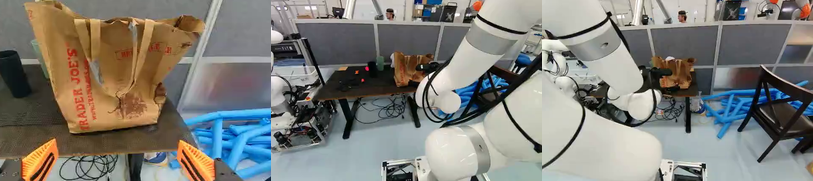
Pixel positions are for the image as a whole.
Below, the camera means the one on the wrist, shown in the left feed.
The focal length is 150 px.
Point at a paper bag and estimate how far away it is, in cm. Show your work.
Position in the image: (105, 81)
Opposite edges: (101, 131), (114, 18)
Apparent size = sqrt((114 - 101)^2 + (131 - 18)^2) = 114 px
Physical size: about 29.0 cm
Distance = focal length * physical size / apparent size = 150 * 29.0 / 114 = 38.2 cm
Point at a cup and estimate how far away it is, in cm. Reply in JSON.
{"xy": [10, 75], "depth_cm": 54.4}
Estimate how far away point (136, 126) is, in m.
0.49
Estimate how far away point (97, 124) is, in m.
0.43
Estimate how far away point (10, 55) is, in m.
0.56
